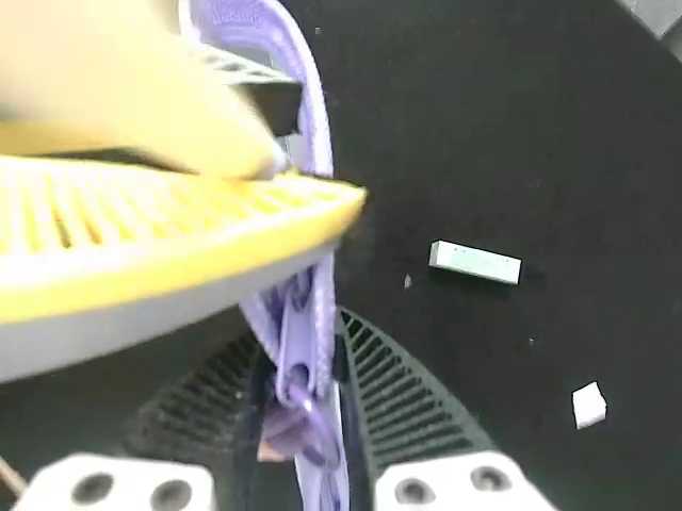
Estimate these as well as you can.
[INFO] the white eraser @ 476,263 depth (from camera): 0.327 m
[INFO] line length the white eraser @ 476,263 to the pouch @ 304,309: 0.234 m
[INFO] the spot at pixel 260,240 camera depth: 0.079 m
